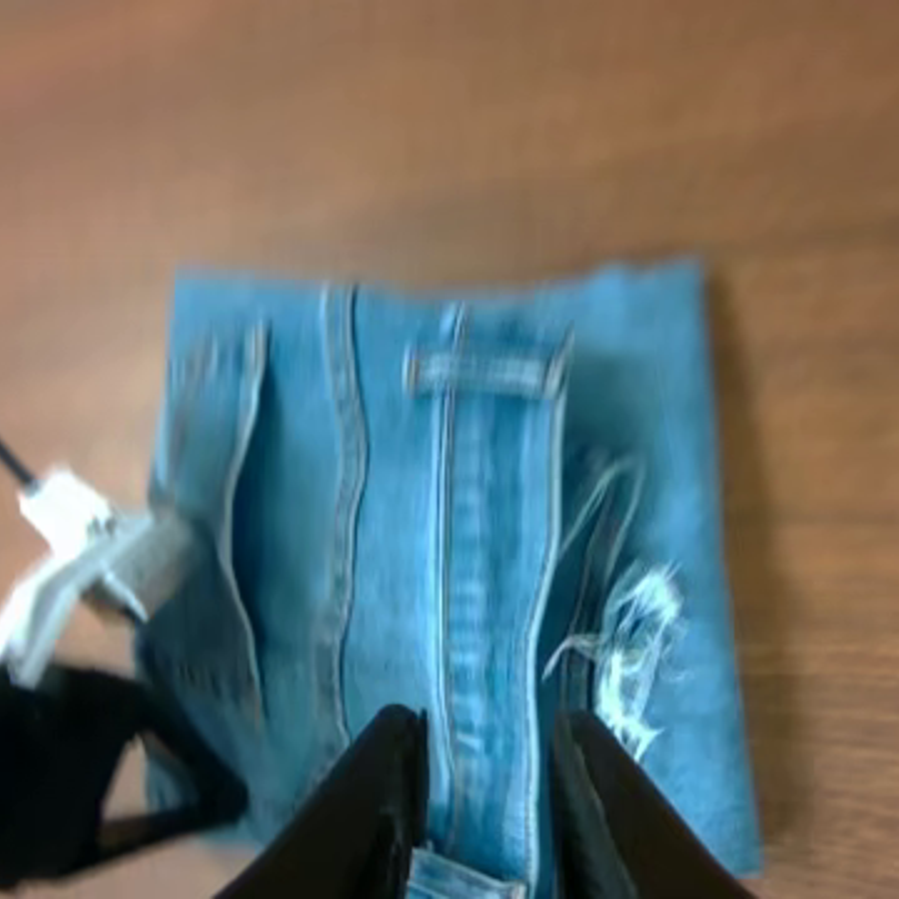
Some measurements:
Q: Is 10 centimeters more than the distance from the fingertips to the jeans near (435, 450)? (Y/N)
A: N
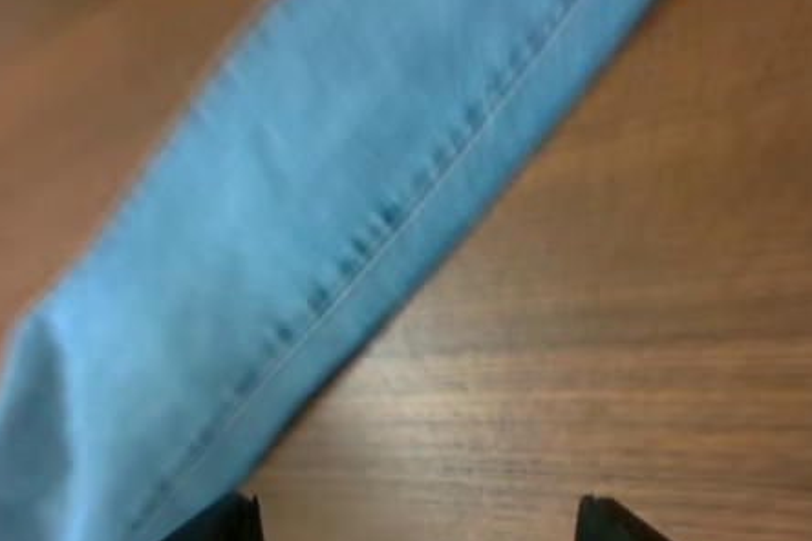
Q: Is 8 centimeters more than the distance from the fingertips to the pale-blue cloth near (370, 116)? (Y/N)
A: N
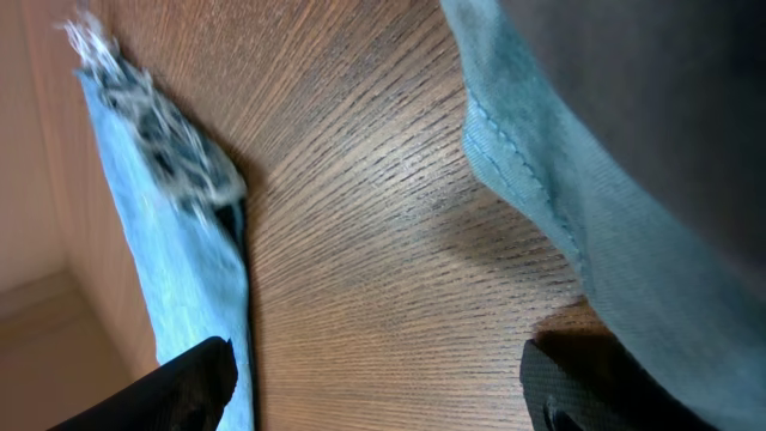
Q: Is 20 centimeters more than the distance from the fingertips to the grey garment near (672, 299)? (Y/N)
A: Y
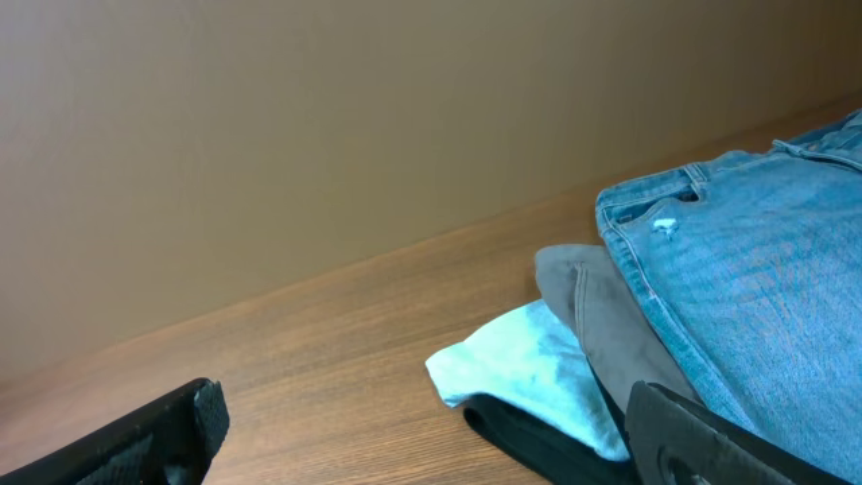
Q: Is 21 centimeters more than the distance from the fingertips to the pale-blue cloth near (519, 363)? (Y/N)
A: N
